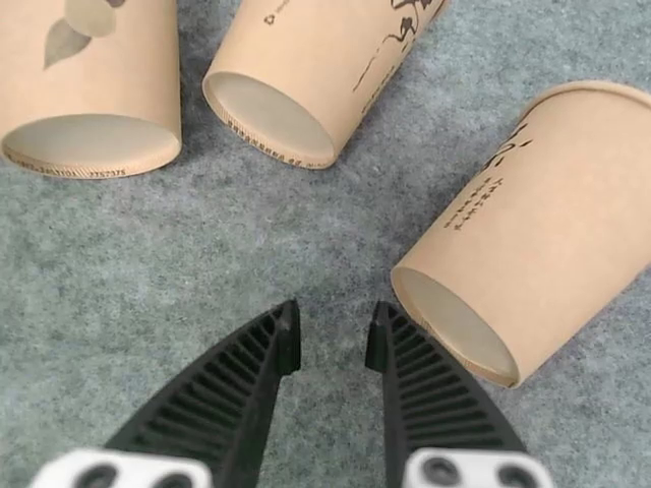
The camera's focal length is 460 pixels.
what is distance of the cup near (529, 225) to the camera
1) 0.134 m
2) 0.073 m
1

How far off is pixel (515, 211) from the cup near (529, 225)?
0.006 m.

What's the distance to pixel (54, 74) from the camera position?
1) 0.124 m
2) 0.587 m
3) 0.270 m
1

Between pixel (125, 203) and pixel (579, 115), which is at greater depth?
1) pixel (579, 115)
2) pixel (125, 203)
2

